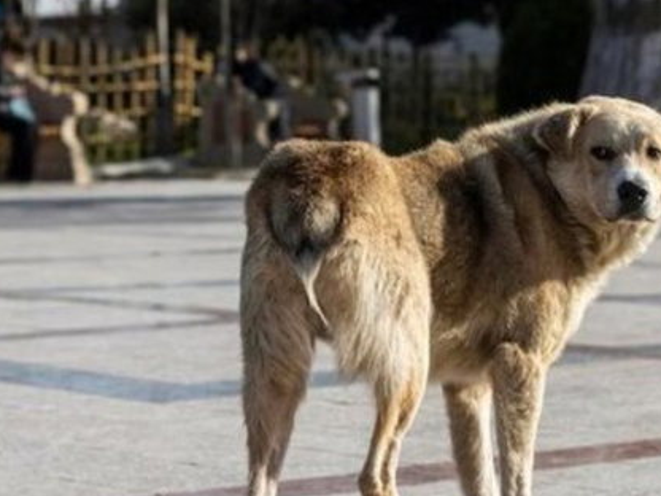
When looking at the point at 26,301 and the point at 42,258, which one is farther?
the point at 42,258

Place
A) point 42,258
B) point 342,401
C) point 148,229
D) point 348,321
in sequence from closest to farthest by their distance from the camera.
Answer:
1. point 348,321
2. point 342,401
3. point 42,258
4. point 148,229

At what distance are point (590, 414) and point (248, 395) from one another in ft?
12.7

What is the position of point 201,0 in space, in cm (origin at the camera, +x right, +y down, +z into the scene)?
(-268, -511, 5471)

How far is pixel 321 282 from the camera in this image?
6.22 m

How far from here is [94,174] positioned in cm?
3179

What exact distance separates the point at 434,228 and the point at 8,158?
24.0 meters

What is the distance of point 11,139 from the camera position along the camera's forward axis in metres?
29.8

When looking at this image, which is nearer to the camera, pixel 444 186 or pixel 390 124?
pixel 444 186

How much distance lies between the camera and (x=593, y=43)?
27.6 m

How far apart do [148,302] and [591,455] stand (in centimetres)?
566

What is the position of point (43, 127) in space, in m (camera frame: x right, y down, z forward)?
(-3.32, -1.39, 30.60)

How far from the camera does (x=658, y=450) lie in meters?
9.08

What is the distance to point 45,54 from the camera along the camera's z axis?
34.6 m

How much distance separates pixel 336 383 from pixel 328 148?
15.0 feet

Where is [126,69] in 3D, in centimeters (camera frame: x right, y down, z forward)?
(-275, -241, 3559)

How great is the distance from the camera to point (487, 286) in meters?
6.80

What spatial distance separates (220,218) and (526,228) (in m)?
15.8

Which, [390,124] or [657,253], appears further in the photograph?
[390,124]

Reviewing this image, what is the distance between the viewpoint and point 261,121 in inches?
1326

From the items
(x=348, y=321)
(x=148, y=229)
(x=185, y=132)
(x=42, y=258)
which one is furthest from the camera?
(x=185, y=132)

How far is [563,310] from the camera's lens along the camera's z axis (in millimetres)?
6938

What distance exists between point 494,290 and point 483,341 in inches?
5.4
